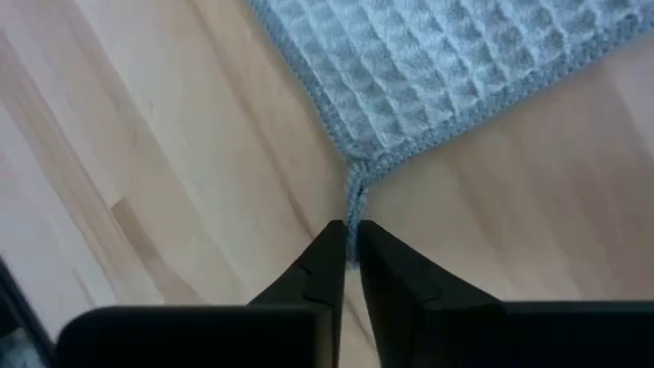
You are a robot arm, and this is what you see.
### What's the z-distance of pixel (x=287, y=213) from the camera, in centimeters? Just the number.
11

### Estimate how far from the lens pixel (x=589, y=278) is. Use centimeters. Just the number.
9

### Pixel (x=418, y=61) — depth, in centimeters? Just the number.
9

